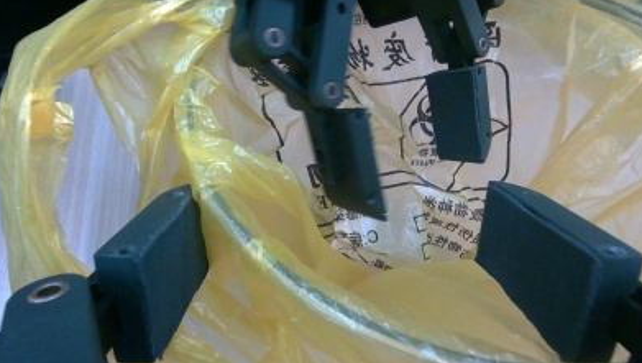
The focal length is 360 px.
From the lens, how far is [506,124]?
6.64 inches

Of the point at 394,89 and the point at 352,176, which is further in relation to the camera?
the point at 394,89

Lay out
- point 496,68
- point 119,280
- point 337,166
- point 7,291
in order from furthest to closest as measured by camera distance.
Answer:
point 7,291, point 496,68, point 337,166, point 119,280

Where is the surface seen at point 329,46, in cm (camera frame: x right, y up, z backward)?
(0.2, 3.6, -9.6)

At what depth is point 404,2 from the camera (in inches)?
5.77

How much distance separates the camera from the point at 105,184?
0.266 meters

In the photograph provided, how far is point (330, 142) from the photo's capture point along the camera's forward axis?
11.4cm

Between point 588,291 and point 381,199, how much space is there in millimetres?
61

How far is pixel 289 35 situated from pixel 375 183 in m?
0.051

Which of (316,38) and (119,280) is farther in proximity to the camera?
(316,38)

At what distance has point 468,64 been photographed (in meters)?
0.142

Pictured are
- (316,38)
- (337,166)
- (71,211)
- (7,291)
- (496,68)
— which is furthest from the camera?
(71,211)

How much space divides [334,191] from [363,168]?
1.7cm

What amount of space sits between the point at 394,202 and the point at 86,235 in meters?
0.209

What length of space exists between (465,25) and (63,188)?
28.4cm

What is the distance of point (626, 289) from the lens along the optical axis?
6.1 centimetres

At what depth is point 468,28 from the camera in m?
0.132

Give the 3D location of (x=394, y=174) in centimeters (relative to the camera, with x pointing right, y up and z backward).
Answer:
(3.6, 0.3, -17.4)

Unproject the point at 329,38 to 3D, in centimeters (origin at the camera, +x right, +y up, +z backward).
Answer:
(0.2, 3.8, -9.6)

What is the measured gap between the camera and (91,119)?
306 millimetres

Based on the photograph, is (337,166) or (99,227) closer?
(337,166)

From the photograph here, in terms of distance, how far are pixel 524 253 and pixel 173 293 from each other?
0.077m

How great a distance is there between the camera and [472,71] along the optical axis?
0.138 m
